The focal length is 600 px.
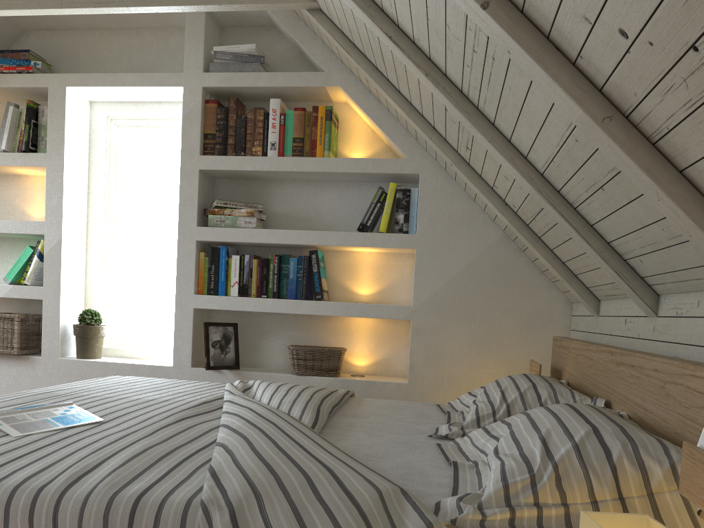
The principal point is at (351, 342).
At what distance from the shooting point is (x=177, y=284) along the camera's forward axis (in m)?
2.89

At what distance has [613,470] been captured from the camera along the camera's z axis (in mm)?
967

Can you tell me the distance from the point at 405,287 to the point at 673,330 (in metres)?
1.59

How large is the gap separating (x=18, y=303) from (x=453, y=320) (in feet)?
7.58

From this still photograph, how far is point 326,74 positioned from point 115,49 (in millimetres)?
1187

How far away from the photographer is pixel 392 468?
1.27 metres

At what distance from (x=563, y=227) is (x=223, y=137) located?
182 cm

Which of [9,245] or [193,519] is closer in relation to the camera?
[193,519]

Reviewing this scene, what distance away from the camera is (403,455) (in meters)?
1.39

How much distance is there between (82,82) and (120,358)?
4.46ft

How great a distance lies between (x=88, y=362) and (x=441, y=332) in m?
1.73

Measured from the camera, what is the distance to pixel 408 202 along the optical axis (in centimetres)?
273

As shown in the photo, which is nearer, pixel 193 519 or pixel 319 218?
pixel 193 519

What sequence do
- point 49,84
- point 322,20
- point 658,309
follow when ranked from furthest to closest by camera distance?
1. point 49,84
2. point 322,20
3. point 658,309

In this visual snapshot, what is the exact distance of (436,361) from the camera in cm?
272

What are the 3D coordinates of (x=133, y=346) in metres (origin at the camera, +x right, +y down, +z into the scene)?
(-1.17, 0.02, 3.23)

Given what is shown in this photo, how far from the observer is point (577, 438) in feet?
3.40

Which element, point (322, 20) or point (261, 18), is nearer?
point (322, 20)

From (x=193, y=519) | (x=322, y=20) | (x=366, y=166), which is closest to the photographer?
(x=193, y=519)

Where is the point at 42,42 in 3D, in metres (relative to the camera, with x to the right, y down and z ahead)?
(-1.61, -1.57, 3.16)

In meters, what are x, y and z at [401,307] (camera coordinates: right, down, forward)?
(0.23, -0.16, 2.73)

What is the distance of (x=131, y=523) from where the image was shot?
95 centimetres

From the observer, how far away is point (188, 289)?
2883 millimetres
